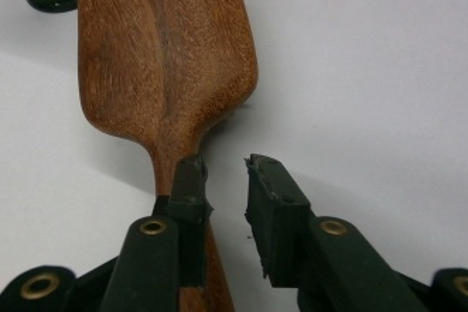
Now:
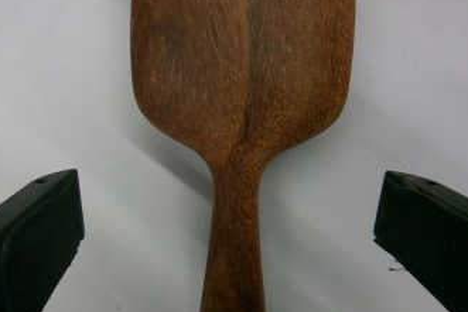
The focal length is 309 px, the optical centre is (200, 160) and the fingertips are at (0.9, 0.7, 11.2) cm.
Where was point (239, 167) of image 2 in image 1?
[168, 138]
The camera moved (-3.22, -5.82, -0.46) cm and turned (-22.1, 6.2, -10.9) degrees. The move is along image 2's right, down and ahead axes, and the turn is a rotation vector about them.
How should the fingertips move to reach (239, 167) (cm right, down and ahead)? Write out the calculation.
Same point in image 1: (168, 138)
Lens distortion: small
Without the rotation = (168, 138) rotated by (22.1, -6.2, 10.9) degrees = (146, -3)
Parallax in y = -3 - 167 = -170 px
Pixels from centre = -3 - 160 = -163 px
Depth = (focal length * move down - pixels from centre * move ahead) / parallax = (309 * (-5.82) - (-163) * (-0.46)) / (-170) = (-1798.38 - 74.98) / (-170) = -1873.36 / (-170) = 11.0 cm
Right of the camera = (x - centre x) * depth / focal length = (239 - 200) * 11.0 / 309 = 1.4 cm
Down from the camera = (y - centre y) * depth / focal length = (167 - 160) * 11.0 / 309 = 0.2 cm
From the fingertips = (right, down, depth) - fingertips = (1.4, 0.2, 11.0) - (0.9, 0.7, 11.2) = (0.5, -0.5, -0.2) cm
Between the fingers? yes
